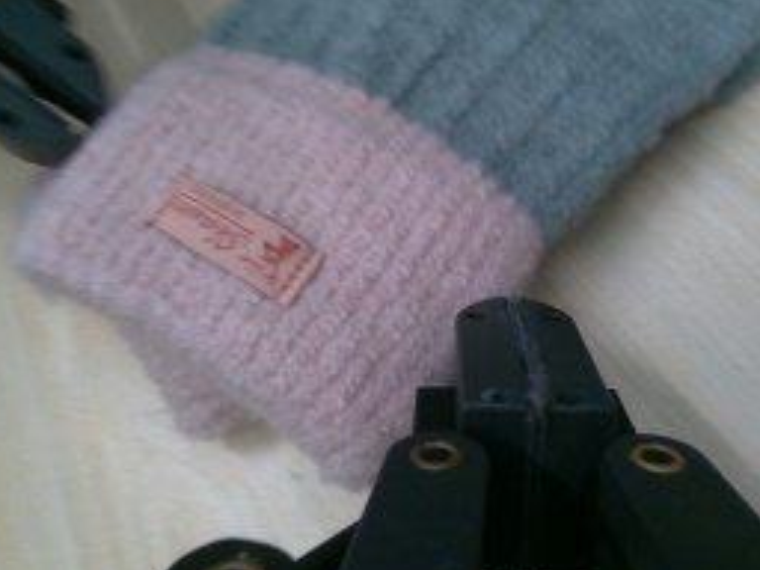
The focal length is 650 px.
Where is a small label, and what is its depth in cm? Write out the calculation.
Position in the image: (212, 221)
Edge pixels: (167, 196), (307, 280)
Size in the image = sqrt((307 - 167)^2 + (280 - 196)^2) = 163 px
True size ≈ 2.9 cm
Depth = focal length * true size / size in the image = 650 * 2.9 / 163 = 11.6 cm
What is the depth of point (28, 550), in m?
0.131
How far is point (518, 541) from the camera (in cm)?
7.7
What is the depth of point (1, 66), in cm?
12.3
